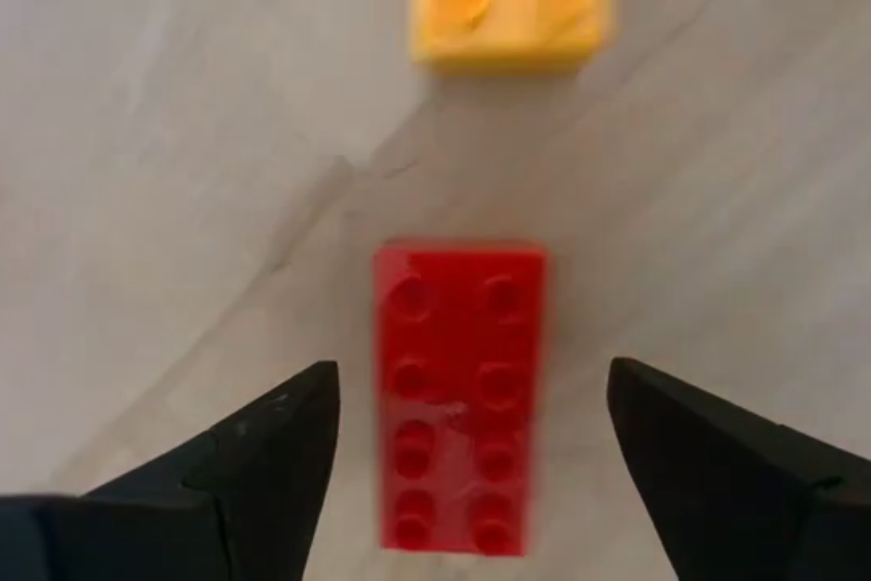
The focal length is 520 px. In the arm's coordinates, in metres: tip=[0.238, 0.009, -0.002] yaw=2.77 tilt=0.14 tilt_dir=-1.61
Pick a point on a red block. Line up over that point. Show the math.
Red block: at (458, 396)
Where the gripper would land: (473, 386)
Gap right in the image ~ -0.003 m
Gap up in the image ~ 0.004 m
Image right, in the arm's axes = (cos(yaw), sin(yaw)) = (cos(2.77), sin(2.77)) = (-0.932, 0.363)
Image up, in the arm's axes = (-sin(yaw), cos(yaw)) = (-0.363, -0.932)
Move = gap right * image right + gap up * image up = -0.003 * (-0.932, 0.363) + 0.004 * (-0.363, -0.932) = (0.001, -0.005) m
Target = tip + move = (0.238, 0.009) + (0.001, -0.005) = (0.239, 0.004) m
Length of the move = sqrt(0.001**2 + (-0.005)**2) = 0.005 m
Lined up to begin with (within 0.02 m)? 0.005 < 0.02, so yes
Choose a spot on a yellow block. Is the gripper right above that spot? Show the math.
Yellow block: at (512, 33)
Where the gripper would land: (473, 386)
Gap right in the image ~ 0.006 m
Gap up in the image ~ 0.066 m
Image right, in the arm's axes = (cos(yaw), sin(yaw)) = (cos(2.77), sin(2.77)) = (-0.932, 0.363)
Image up, in the arm's axes = (-sin(yaw), cos(yaw)) = (-0.363, -0.932)
Move = gap right * image right + gap up * image up = 0.006 * (-0.932, 0.363) + 0.066 * (-0.363, -0.932) = (-0.030, -0.059) m
Target = tip + move = (0.238, 0.009) + (-0.030, -0.059) = (0.208, -0.050) m
Length of the move = sqrt((-0.030)**2 + (-0.059)**2) = 0.066 m
Lined up (within 0.02 m)? 0.066 >= 0.02, so no
